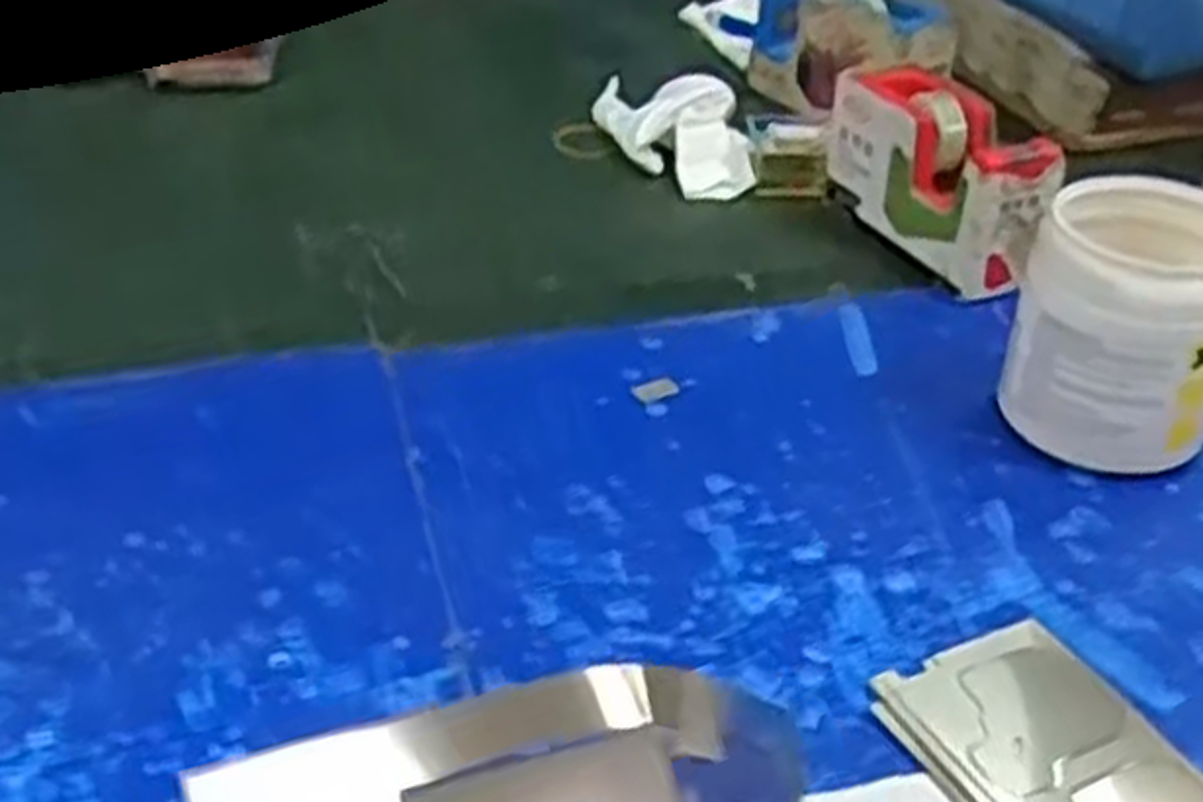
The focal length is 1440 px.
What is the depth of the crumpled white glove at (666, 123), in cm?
90.0
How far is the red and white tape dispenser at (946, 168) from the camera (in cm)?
79.7
